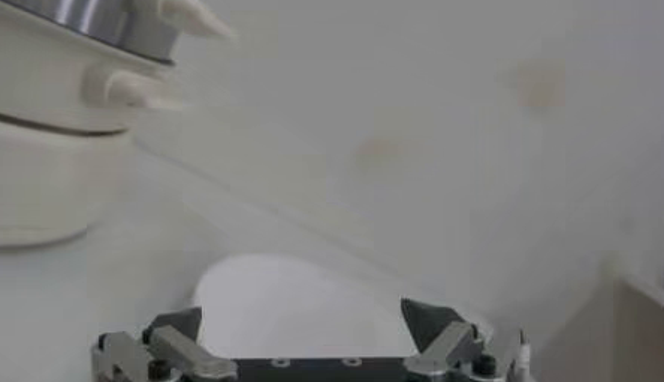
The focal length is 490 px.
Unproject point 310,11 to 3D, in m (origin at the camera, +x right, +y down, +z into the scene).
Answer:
(-0.030, -0.234, 0.648)

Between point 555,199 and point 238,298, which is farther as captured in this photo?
point 555,199

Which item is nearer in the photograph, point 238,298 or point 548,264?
point 238,298

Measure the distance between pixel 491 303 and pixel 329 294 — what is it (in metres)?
0.369

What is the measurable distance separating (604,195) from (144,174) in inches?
24.45

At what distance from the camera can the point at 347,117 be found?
67.8 cm

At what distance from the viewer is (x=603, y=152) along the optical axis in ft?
2.324

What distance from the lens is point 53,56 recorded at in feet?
0.828

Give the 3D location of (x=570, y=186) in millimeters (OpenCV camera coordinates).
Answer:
(327, -6, 716)

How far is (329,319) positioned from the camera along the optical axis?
44.0 centimetres

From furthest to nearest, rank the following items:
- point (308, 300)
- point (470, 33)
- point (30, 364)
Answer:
point (470, 33) > point (308, 300) > point (30, 364)

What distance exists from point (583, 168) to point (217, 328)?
589 millimetres

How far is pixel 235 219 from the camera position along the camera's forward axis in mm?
587

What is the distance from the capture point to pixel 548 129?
697 millimetres

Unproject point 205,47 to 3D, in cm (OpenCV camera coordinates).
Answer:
(-17.0, -19.2, 64.7)

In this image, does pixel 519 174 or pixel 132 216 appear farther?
pixel 519 174

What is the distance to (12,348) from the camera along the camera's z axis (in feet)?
0.769

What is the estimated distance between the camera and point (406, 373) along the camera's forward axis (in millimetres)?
157

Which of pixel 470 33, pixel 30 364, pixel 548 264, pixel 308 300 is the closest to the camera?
pixel 30 364

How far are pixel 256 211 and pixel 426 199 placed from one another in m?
0.240

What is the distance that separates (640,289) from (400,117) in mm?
401

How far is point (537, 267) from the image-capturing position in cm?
74.0

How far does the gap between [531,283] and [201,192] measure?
0.491 metres
